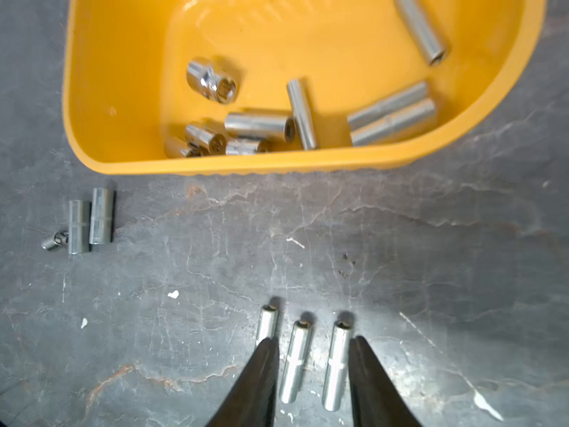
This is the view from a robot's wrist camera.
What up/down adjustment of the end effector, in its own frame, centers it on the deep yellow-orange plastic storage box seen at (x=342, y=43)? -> 11.1 centimetres up
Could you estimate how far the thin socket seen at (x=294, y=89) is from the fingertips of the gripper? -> 14.3 centimetres
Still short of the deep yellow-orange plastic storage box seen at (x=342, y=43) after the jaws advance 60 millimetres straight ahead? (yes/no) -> Yes
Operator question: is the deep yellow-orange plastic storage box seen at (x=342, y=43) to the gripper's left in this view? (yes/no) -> No
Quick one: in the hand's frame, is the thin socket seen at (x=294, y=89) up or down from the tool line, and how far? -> 8.5 centimetres up
